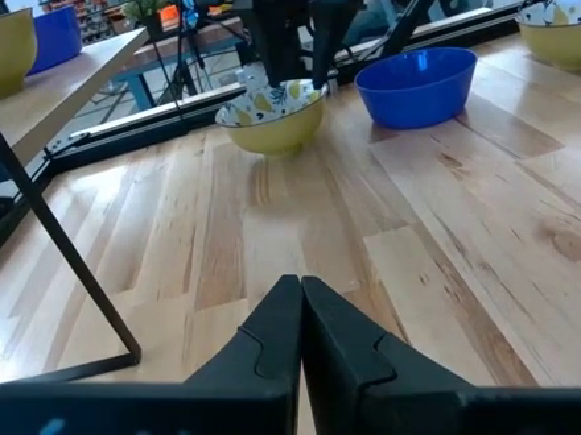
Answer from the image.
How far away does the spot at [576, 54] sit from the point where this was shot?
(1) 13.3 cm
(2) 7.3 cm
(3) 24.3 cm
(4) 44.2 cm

(4) 44.2 cm

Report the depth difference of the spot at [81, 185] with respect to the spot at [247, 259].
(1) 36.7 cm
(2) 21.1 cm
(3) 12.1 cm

(2) 21.1 cm

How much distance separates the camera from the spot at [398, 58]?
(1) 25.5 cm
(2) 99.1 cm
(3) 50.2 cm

(3) 50.2 cm

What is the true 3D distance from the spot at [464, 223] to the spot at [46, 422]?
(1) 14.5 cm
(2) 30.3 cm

(2) 30.3 cm

